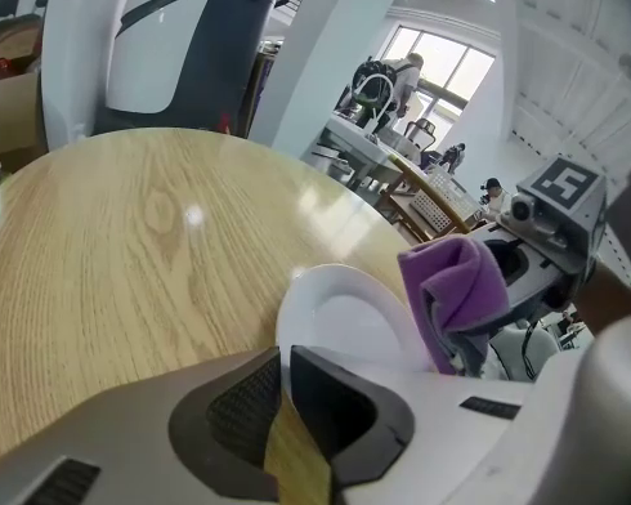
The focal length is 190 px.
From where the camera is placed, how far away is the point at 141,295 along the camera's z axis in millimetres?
85

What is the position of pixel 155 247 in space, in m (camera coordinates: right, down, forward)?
(-0.110, -0.003, 0.107)

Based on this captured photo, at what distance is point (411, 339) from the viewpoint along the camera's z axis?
173 millimetres

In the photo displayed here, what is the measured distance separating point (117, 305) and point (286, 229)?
15.6 cm

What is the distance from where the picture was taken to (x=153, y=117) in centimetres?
48.7

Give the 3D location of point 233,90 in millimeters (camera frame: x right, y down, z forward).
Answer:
(-325, -687, 626)

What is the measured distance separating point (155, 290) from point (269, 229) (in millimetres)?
115

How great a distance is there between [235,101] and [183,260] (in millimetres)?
895

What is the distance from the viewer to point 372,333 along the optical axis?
166 mm

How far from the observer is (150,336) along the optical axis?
2.99 inches

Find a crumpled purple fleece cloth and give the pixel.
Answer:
[455,285]

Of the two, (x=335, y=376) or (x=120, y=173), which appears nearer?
(x=335, y=376)

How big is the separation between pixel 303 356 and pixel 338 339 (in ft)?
0.20

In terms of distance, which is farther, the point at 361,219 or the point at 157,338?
the point at 361,219

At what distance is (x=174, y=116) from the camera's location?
1.767 ft

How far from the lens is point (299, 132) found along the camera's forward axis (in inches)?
24.72

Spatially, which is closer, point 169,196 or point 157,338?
point 157,338

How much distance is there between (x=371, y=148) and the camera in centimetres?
61.3
